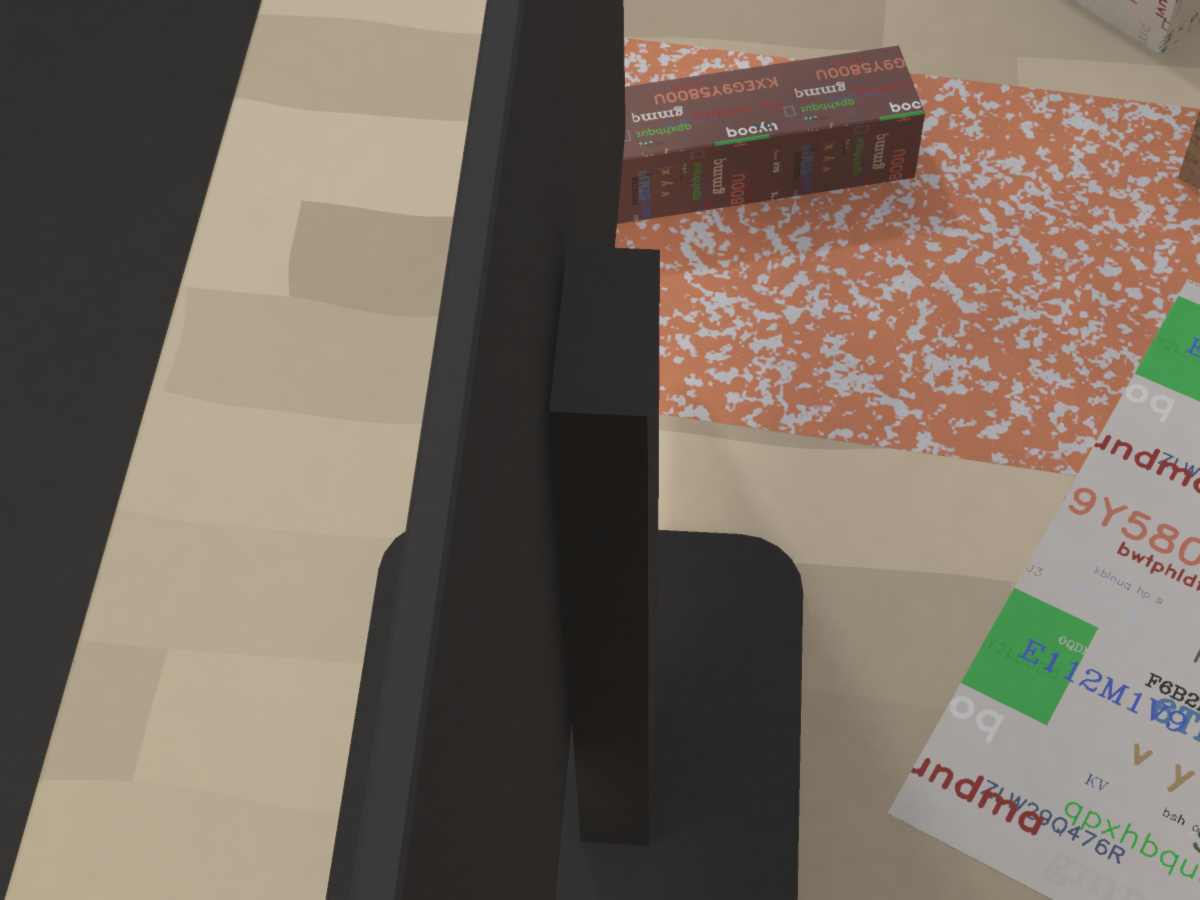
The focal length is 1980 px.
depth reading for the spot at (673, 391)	85.0 centimetres
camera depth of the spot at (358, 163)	93.0 centimetres
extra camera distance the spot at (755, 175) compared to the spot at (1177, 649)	12.0 centimetres
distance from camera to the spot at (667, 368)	85.7 centimetres
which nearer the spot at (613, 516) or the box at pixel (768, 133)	the spot at (613, 516)
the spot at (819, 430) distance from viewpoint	83.7 centimetres
